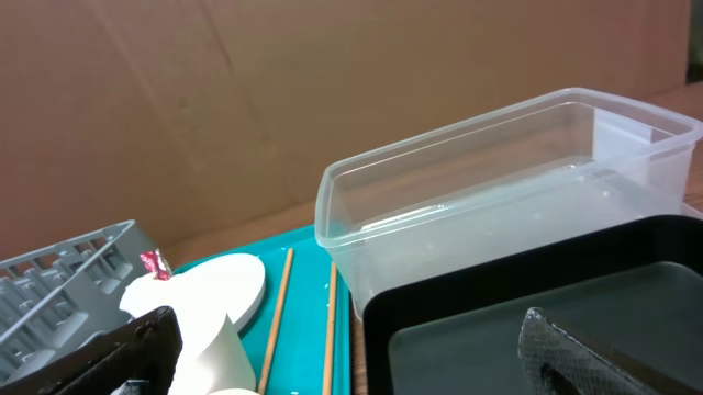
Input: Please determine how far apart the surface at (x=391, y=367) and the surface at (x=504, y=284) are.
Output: Approximately 11.8 cm.
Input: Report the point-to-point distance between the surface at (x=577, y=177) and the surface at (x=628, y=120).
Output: Approximately 12.0 cm.
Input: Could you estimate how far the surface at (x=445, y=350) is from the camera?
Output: Approximately 28.7 cm.
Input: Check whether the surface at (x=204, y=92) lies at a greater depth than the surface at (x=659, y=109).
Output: Yes.
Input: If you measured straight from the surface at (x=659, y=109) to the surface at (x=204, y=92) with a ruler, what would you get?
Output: Approximately 56.6 cm.
